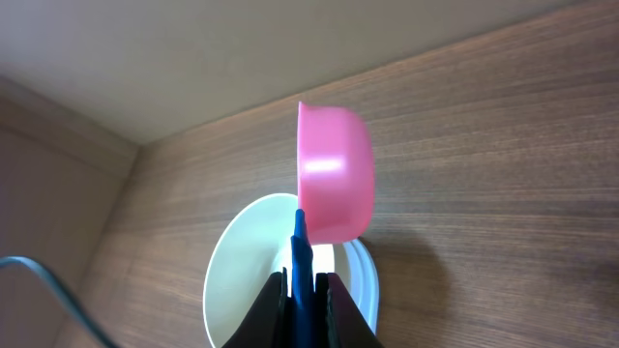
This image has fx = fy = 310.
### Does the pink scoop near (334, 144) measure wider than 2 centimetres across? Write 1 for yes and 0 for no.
1

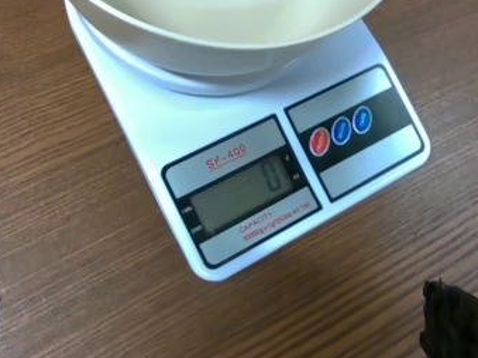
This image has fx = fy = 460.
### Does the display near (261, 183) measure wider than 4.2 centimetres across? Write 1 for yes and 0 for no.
0

